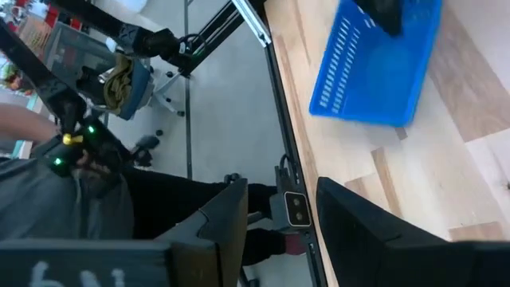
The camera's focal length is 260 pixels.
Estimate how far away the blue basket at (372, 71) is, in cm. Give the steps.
True span ≈ 11.8 cm
Edges: (328, 44), (425, 70)
Span in the image = √((425 - 328)² + (70 - 44)²) = 100 px
Distance from the camera = focal length · true span / span in the image = 260 · 11.8 / 100 = 30.7 cm
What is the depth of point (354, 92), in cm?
34.6
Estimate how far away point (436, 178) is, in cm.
25.9
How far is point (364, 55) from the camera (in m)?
0.348
